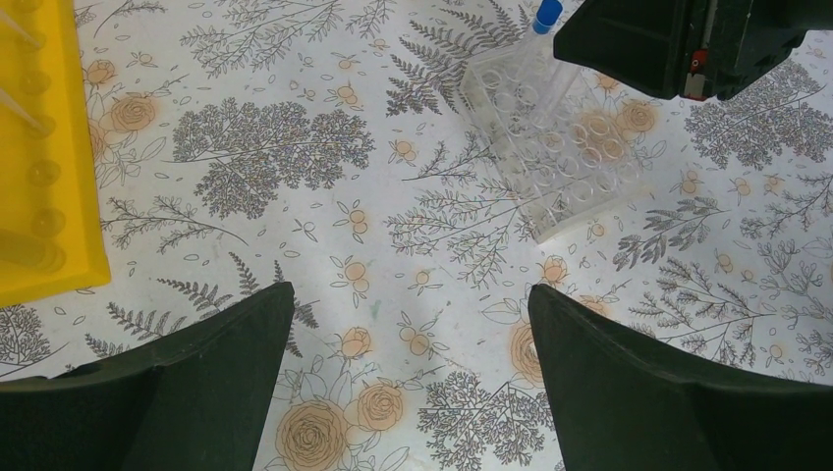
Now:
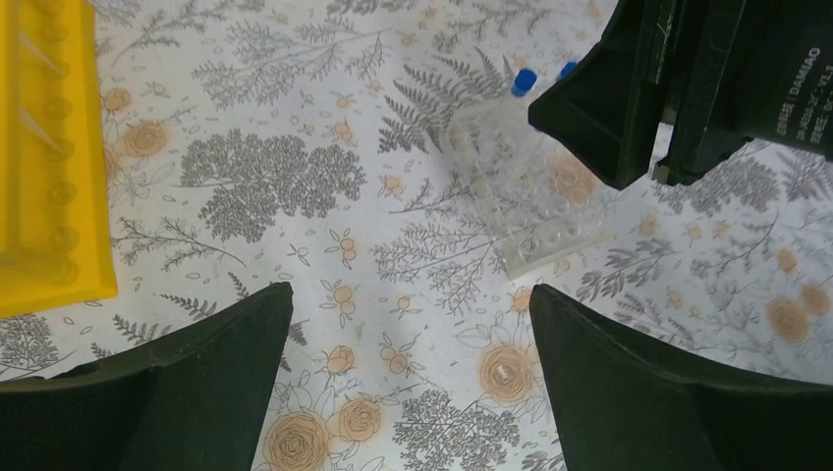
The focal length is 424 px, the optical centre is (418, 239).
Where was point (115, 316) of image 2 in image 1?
[109, 304]
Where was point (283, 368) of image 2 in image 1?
[293, 354]
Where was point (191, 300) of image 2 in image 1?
[190, 284]
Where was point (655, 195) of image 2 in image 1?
[696, 149]
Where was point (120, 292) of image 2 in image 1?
[113, 278]
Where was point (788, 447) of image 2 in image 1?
on the gripper
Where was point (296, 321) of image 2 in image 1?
[305, 302]
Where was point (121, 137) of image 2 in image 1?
[107, 112]
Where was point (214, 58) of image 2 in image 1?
[203, 23]
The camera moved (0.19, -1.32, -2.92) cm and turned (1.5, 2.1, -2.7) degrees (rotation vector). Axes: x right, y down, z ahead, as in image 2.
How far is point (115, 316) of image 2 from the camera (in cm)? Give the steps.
Same point in image 1: (109, 304)
Lens distortion: small
With the camera's turn undone = (109, 304) rotated by (-1.5, -2.1, 2.7) degrees = (80, 302)
Disparity in x = 80 - 115 = -35 px
Pixels from centre = 80 - 418 = -338 px
Depth = (focal length · move right - pixels from centre · move ahead) / disparity = (424 · 0.19 - (-338) · (-2.92)) / (-35) = (80.56 - 986.96) / (-35) = -906.4 / (-35) = 25.9 cm
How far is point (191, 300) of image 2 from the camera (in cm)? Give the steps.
Same point in image 1: (190, 284)
Lens distortion: small
With the camera's turn undone = (190, 284) rotated by (-1.5, -2.1, 2.7) degrees = (167, 285)
Disparity in x = 167 - 191 = -24 px
Pixels from centre = 167 - 418 = -251 px
Depth = (focal length · move right - pixels from centre · move ahead) / disparity = (424 · 0.19 - (-251) · (-2.92)) / (-24) = (80.56 - 732.92) / (-24) = -652.36 / (-24) = 27.2 cm
